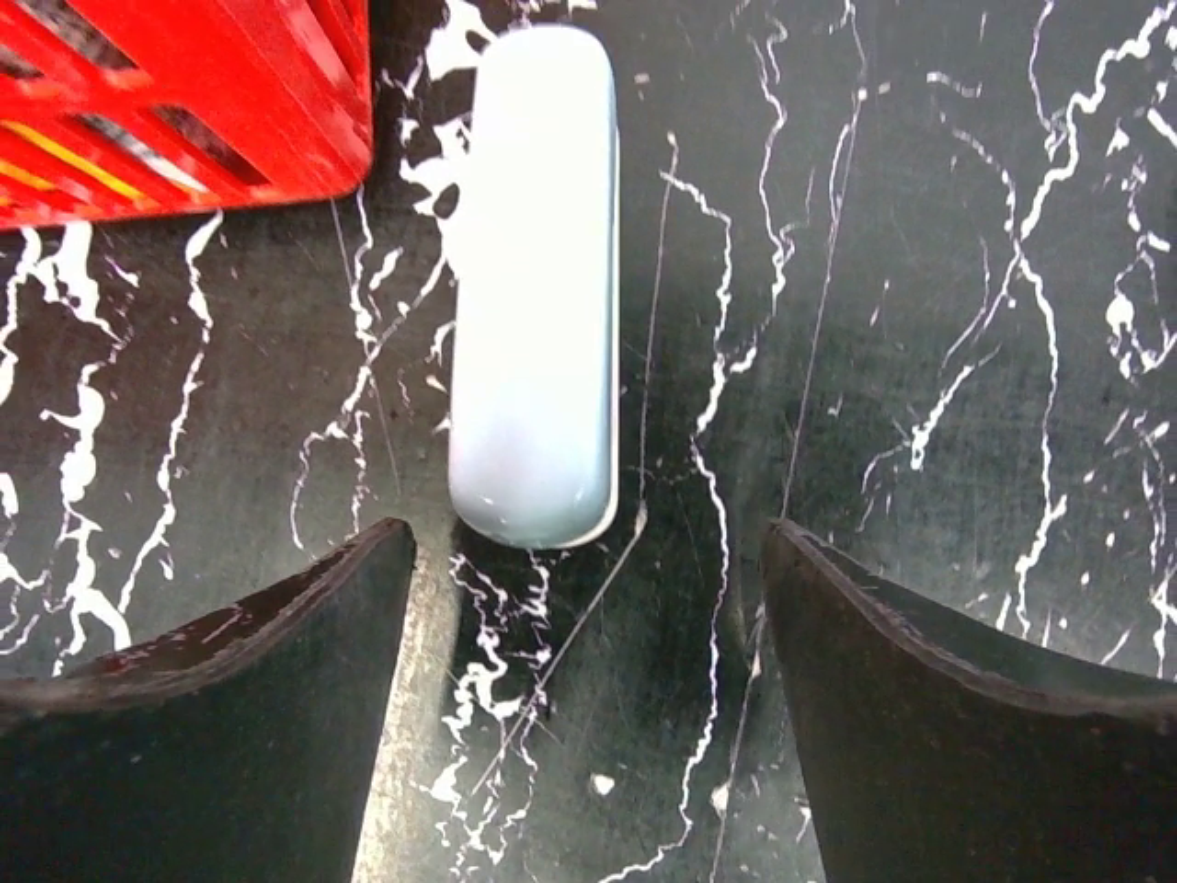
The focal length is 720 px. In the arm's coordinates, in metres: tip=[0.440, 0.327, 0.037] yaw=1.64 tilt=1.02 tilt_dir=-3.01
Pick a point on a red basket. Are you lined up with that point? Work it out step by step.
Red basket: at (144, 105)
Going straight down, the gripper lands at: (587, 543)
Gap right in the image ≈ -0.069 m
Gap up in the image ≈ 0.072 m
Image right, in the arm's axes = (cos(yaw), sin(yaw)) = (cos(1.64), sin(1.64)) = (-0.069, 0.998)
Image up, in the arm's axes = (-sin(yaw), cos(yaw)) = (-0.998, -0.069)
Move = gap right × image right + gap up × image up = -0.069 × (-0.069, 0.998) + 0.072 × (-0.998, -0.069) = (-0.067, -0.074) m
Goal = tip + move = (0.440, 0.327) + (-0.067, -0.074) = (0.373, 0.253) m
Distance to move = √((-0.067)² + (-0.074)²) = 0.100 m
Lined up (within 0.02 m)? 0.100 ≥ 0.02, so no
